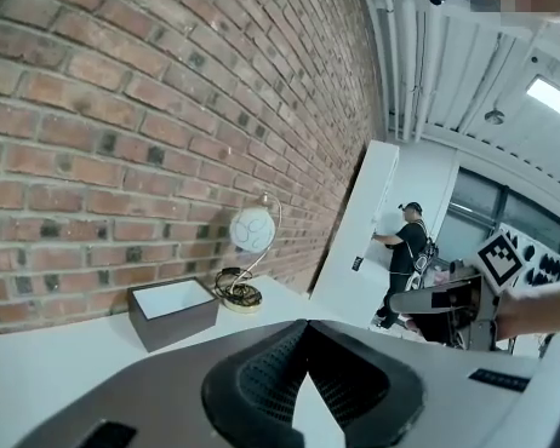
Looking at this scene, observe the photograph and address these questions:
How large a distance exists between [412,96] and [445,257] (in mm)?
2196

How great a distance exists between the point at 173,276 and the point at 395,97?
2199mm

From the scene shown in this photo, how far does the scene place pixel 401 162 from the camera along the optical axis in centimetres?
212.7

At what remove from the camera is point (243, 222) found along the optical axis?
1.625ft

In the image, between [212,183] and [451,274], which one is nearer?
[451,274]

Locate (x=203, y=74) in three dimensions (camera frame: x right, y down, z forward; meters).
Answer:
(-0.189, -0.349, 0.355)

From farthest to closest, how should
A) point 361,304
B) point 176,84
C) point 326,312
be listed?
point 361,304
point 326,312
point 176,84

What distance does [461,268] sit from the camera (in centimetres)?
17.2

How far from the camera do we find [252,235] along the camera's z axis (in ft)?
1.61

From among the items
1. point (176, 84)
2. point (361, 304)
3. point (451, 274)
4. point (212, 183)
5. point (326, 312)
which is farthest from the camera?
point (361, 304)

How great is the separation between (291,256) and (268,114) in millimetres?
787

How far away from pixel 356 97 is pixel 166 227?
4.279 feet

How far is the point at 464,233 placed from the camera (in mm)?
1873

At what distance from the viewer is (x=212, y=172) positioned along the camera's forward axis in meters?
0.49

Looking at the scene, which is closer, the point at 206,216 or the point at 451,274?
the point at 451,274

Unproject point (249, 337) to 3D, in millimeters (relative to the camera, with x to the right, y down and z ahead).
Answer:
(-17, 59, 86)

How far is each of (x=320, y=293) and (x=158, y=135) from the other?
1611mm

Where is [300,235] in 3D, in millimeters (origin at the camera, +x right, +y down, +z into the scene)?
(119, 69, 1097)

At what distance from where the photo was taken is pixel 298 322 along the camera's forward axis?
0.326 ft

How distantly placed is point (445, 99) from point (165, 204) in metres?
2.75

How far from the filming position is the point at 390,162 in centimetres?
132.5

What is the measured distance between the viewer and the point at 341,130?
40.36 inches

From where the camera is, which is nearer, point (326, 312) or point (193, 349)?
point (193, 349)
